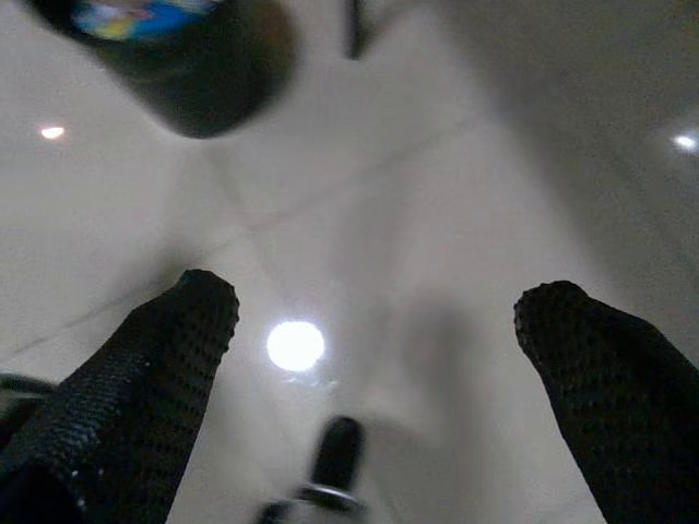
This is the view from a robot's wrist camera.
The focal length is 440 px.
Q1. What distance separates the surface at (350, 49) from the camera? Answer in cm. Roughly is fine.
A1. roughly 80 cm

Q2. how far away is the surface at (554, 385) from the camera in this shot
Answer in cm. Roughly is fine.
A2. roughly 9 cm

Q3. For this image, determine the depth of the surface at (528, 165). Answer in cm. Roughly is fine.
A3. roughly 84 cm

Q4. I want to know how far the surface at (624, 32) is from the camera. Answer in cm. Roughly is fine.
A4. roughly 91 cm

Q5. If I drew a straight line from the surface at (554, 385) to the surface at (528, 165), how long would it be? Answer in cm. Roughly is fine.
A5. roughly 84 cm

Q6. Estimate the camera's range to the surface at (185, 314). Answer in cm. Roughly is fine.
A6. roughly 8 cm

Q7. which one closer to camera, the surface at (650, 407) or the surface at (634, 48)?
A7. the surface at (650, 407)

